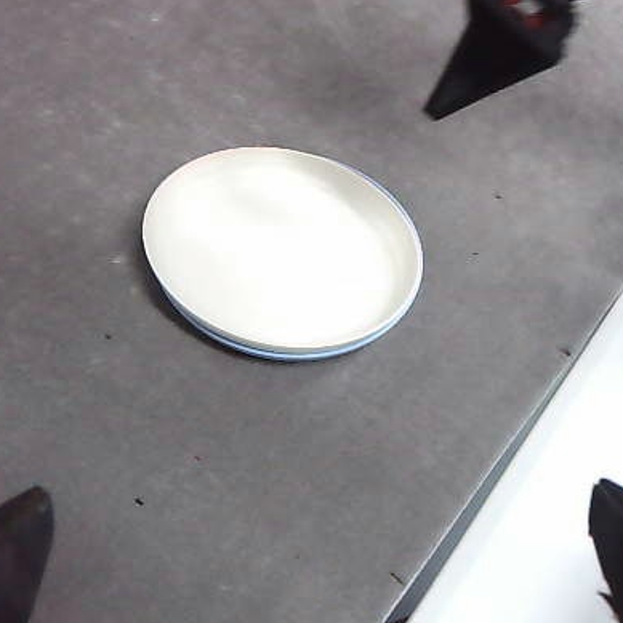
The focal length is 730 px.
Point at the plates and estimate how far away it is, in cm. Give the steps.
Position in the image: (282, 250)
Edges: (144, 254), (422, 254)
Size in pixels = 422 − 144 = 278 px
Real size ≈ 20.0 cm
Depth = focal length × real size / size in pixels = 730 × 20.0 / 278 = 52.5 cm
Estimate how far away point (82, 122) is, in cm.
61.4
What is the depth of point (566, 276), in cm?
58.6
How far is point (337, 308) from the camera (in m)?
0.522
